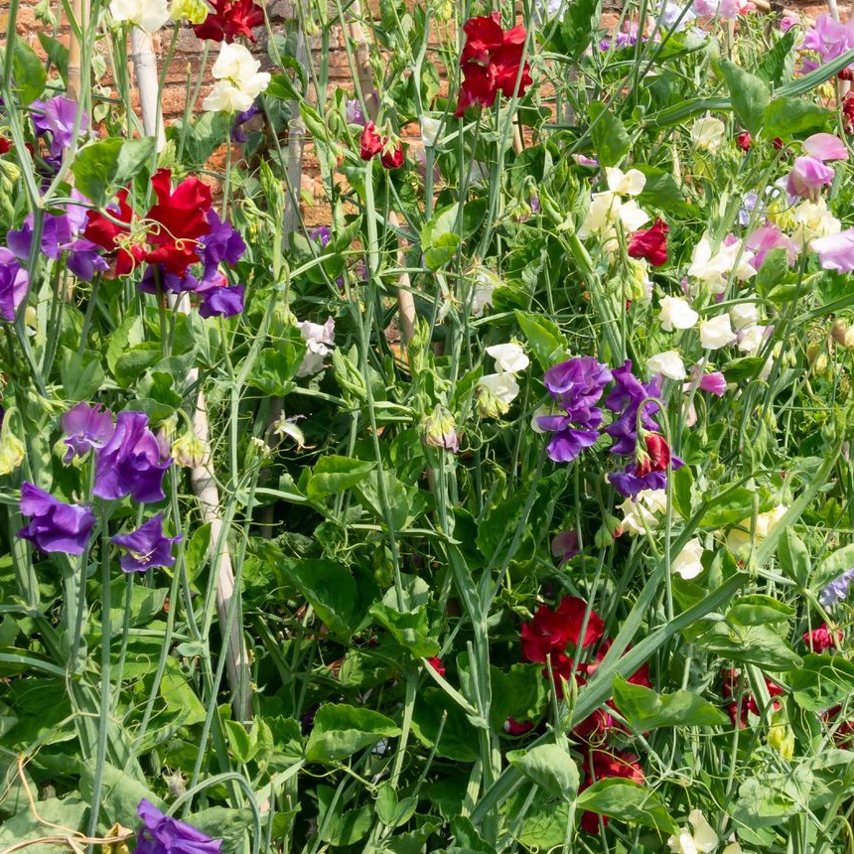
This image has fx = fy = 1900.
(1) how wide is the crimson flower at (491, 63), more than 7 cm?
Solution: No
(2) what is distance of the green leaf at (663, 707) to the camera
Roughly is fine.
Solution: ~122 cm
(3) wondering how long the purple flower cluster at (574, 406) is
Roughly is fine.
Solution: ~7 cm
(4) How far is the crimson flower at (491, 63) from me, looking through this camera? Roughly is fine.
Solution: ~134 cm
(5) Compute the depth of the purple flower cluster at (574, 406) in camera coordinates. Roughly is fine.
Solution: ~124 cm
